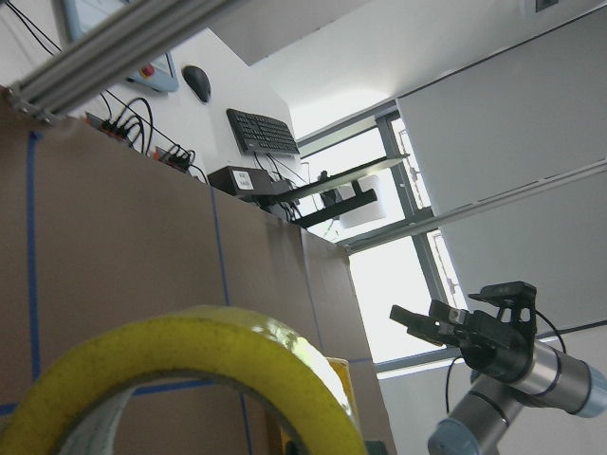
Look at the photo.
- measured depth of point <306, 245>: 1.31 metres
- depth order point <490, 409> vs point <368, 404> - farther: point <368, 404>
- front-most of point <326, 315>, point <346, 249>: point <326, 315>
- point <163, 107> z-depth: 1.05 metres
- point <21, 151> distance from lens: 0.57 metres
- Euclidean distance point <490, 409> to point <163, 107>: 0.94 metres
